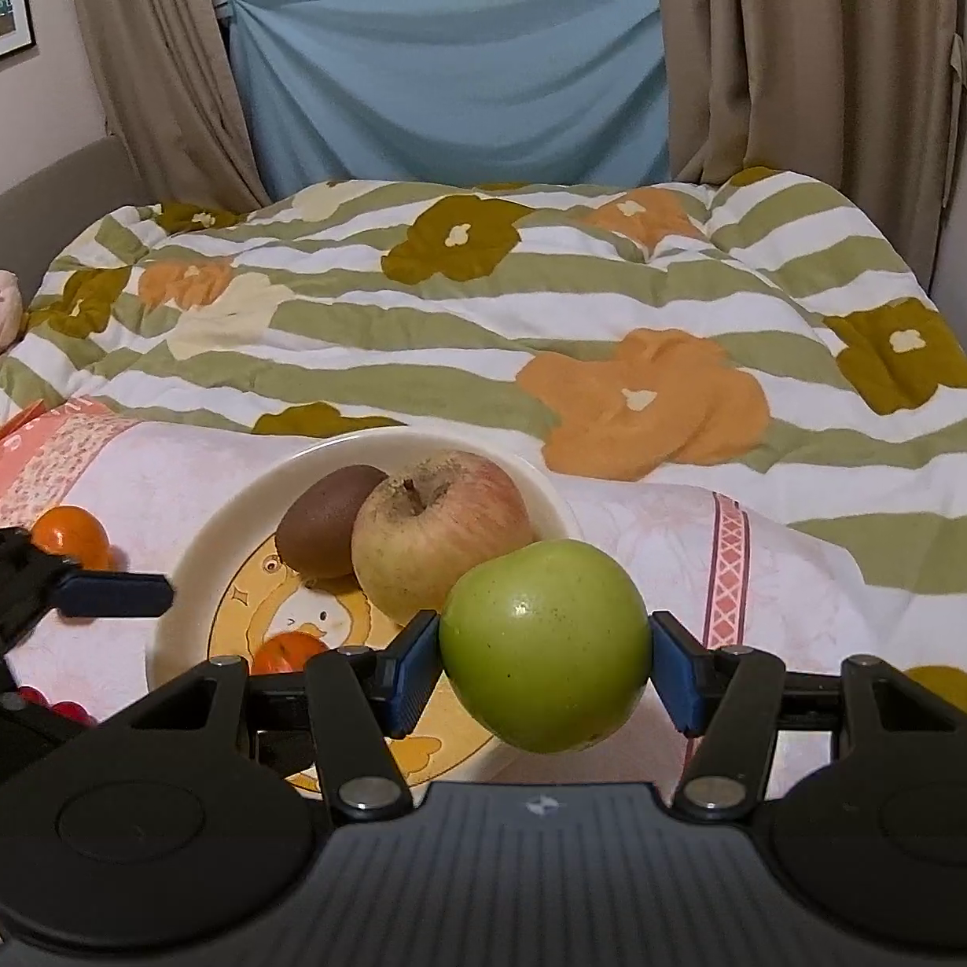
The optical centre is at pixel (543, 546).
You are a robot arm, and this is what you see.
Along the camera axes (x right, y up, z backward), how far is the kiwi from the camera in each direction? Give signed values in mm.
(-102, -20, -253)
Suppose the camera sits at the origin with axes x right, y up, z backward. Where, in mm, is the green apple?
(0, -29, -117)
